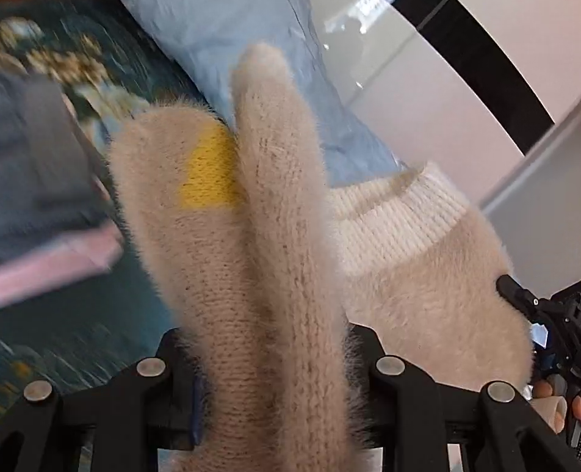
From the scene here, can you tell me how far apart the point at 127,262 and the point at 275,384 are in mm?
306

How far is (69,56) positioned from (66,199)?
0.402 meters

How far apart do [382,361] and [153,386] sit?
0.176 ft

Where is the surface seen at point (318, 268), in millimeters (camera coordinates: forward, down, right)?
(92, 8, 7)

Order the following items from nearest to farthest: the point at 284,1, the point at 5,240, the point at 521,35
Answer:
the point at 5,240, the point at 284,1, the point at 521,35

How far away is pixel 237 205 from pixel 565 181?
11.728 ft

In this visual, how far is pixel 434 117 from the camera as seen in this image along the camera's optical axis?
178.8cm

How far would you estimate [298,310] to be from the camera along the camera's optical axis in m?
0.087

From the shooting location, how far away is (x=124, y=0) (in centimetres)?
61.5

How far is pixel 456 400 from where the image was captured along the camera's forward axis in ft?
0.256

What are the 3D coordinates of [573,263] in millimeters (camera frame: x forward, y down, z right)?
(2366, 279, 2258)

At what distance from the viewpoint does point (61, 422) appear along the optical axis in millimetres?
64

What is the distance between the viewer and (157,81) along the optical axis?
0.629 m

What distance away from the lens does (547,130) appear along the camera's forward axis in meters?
1.753

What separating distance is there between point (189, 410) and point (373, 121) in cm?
191.6

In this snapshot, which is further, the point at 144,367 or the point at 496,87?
the point at 496,87

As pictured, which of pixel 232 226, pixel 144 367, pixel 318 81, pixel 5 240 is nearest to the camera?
pixel 144 367

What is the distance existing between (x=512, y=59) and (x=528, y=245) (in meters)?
1.850

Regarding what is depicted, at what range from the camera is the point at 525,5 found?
4.548 feet

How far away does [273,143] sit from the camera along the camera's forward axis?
104 millimetres

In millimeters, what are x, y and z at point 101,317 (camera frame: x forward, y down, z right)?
(288, 73, -160)

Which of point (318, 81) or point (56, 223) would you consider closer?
point (56, 223)
